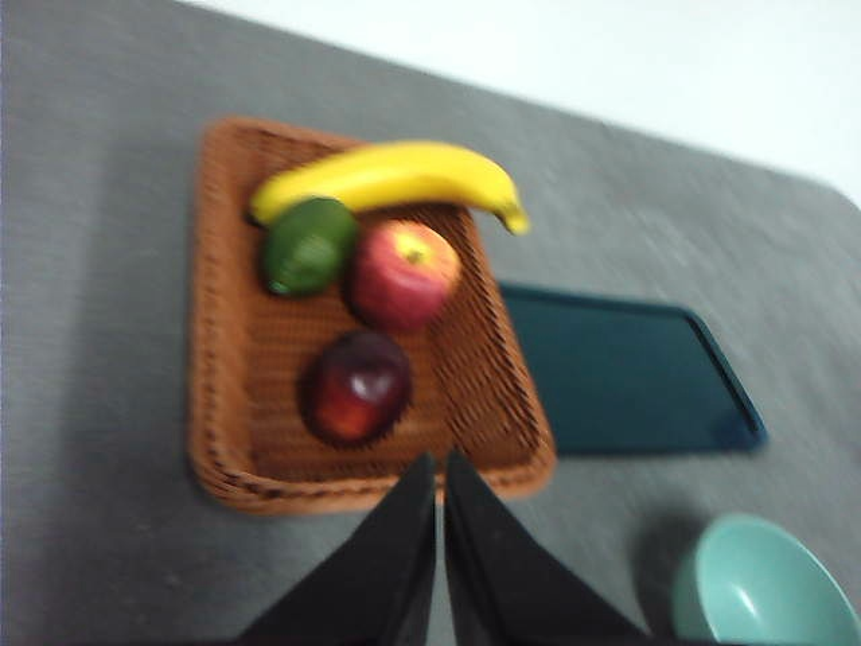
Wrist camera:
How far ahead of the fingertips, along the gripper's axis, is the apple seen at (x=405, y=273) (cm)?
approximately 26.3 cm
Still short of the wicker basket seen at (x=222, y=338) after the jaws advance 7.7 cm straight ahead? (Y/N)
Y
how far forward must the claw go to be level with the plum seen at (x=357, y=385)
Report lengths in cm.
approximately 18.8 cm
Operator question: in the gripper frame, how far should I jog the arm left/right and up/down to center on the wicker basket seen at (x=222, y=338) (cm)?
11.5 cm left; 4.8 cm down
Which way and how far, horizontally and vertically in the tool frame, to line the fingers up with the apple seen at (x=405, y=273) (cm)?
2.3 cm left; 3.3 cm down
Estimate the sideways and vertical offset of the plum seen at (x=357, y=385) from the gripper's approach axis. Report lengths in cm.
4.6 cm left; 7.4 cm down
